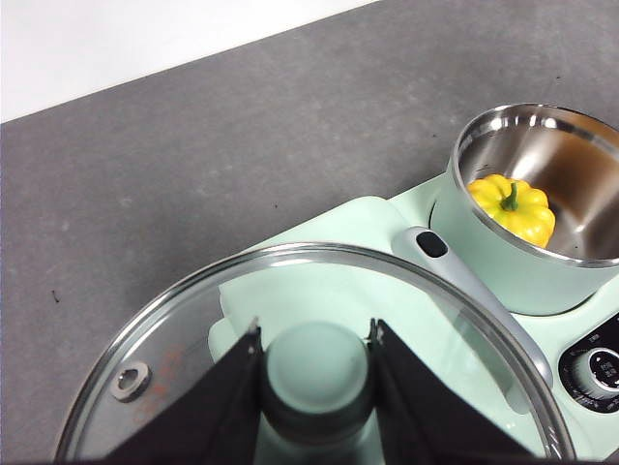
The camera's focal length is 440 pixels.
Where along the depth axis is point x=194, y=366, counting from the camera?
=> 6.5 inches
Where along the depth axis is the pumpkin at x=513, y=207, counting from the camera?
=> 14.1 inches
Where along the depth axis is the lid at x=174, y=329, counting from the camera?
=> 6.6 inches
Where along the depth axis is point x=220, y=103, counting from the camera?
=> 22.8 inches
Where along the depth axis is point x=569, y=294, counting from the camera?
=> 12.8 inches
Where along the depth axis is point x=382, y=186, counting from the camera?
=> 19.9 inches
